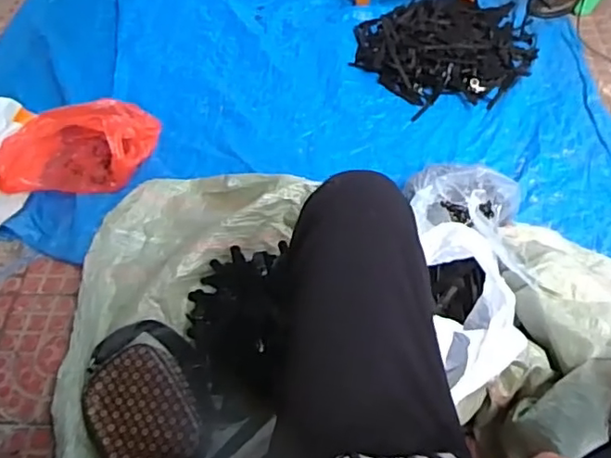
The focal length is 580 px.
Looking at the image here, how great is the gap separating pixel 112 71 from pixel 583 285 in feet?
3.861

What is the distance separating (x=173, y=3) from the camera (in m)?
1.604

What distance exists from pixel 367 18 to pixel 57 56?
80.8 centimetres

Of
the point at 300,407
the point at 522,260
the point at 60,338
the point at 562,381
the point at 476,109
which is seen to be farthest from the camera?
the point at 476,109

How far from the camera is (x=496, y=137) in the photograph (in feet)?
4.138

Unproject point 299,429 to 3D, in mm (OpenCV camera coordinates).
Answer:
(-6, 175, 510)

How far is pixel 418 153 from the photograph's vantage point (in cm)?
124.7

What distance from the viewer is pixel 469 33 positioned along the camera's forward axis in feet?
4.620

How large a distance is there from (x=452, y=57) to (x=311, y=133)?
392 mm

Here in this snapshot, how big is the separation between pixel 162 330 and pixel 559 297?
0.641 meters

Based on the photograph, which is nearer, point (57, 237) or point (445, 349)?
point (445, 349)

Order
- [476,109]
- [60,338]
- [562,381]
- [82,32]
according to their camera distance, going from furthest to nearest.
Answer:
[82,32]
[476,109]
[60,338]
[562,381]

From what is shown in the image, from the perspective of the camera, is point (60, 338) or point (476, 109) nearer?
point (60, 338)

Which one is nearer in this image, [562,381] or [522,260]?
[562,381]

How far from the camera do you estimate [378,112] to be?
4.411 feet

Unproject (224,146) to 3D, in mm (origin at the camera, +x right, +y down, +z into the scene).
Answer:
(-180, -184, 1298)

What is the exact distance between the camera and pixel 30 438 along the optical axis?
94.5 cm

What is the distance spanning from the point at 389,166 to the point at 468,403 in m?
0.589

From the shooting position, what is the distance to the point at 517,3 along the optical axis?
5.011 ft

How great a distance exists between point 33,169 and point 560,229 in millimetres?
1073

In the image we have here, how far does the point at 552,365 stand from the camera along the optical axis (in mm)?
815

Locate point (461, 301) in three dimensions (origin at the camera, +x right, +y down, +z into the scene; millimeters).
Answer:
(257, 120, 960)

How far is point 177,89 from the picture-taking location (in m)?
1.401
